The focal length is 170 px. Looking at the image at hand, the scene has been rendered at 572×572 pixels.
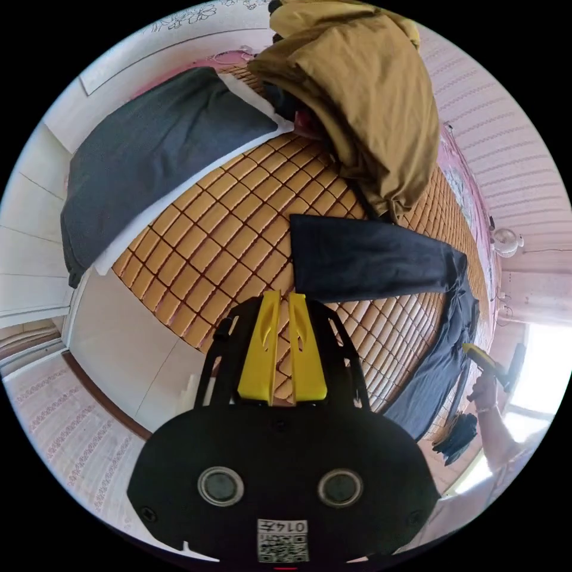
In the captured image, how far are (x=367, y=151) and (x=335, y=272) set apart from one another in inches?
5.69

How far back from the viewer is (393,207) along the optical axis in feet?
0.66

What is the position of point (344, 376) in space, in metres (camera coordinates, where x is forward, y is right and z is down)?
(0.065, 0.024, 0.037)

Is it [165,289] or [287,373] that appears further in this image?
[287,373]

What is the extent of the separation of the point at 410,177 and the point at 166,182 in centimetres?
31.4

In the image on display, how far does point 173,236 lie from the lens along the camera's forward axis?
0.16 meters

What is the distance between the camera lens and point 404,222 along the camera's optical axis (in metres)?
0.25

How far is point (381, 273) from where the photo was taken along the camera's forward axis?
0.22m

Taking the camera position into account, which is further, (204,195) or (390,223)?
(390,223)

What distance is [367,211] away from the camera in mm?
213

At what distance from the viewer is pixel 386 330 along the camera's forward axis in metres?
0.24

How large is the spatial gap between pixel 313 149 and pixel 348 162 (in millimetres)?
74

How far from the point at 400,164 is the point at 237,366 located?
10.88 inches

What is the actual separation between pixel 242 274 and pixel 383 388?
0.30 metres

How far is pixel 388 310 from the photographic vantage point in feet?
0.78

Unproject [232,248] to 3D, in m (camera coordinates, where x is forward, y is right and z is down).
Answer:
(0.175, -0.063, -0.048)

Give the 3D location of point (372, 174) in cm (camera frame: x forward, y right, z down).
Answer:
(16.7, 10.7, -14.9)

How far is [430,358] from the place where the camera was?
28.0cm

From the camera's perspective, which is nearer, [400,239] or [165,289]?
[165,289]

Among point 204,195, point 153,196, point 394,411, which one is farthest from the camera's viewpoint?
point 394,411

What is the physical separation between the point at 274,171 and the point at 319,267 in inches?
5.43

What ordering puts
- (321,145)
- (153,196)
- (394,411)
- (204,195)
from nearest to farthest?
(153,196) → (204,195) → (321,145) → (394,411)

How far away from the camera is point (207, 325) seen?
170 mm
